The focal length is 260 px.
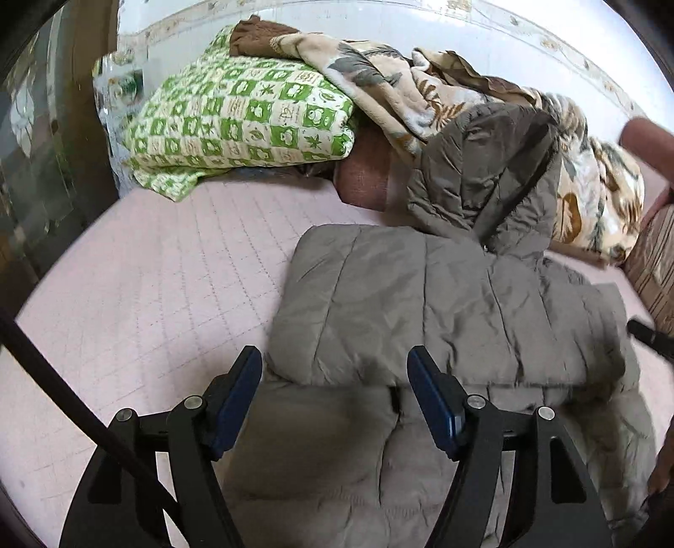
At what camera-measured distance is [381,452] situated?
0.144m

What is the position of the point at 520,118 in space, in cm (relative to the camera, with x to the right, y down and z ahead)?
(25.7, -22.6, 23.8)

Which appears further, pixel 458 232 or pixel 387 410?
pixel 458 232

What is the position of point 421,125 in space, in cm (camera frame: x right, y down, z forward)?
(14.0, -25.4, 35.1)

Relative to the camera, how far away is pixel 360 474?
132 millimetres

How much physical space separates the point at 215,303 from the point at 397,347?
0.202 meters

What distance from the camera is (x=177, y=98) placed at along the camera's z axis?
0.344 meters

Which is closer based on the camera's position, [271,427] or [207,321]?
[271,427]

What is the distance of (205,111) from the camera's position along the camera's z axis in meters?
0.336

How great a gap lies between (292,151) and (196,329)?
296 mm

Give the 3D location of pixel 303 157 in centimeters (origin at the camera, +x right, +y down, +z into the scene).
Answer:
(-5.2, -19.9, 38.3)

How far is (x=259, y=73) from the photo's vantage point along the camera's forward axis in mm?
319

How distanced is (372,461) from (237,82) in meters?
0.524

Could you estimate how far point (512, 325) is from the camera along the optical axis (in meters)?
0.180

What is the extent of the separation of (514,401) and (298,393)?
17.7 cm

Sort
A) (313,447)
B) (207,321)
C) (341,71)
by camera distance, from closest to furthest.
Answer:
(313,447) < (207,321) < (341,71)

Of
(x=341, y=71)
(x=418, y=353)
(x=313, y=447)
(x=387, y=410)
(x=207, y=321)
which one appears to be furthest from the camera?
(x=341, y=71)

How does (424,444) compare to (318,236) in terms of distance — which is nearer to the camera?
(424,444)

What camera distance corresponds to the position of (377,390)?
178 millimetres

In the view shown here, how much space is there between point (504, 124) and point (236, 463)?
46.1 centimetres

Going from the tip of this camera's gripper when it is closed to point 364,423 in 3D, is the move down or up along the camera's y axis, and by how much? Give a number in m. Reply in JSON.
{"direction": "down", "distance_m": 0.063}

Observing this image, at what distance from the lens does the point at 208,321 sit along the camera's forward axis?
248 mm

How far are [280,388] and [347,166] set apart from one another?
1.378 ft

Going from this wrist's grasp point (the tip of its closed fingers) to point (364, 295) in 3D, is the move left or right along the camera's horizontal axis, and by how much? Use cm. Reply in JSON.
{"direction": "right", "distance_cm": 2.2}

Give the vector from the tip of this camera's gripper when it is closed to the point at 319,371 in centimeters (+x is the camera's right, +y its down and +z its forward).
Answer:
(-1.1, 2.8, 4.2)

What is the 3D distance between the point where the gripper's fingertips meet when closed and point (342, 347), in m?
0.047

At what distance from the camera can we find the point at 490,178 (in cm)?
32.7
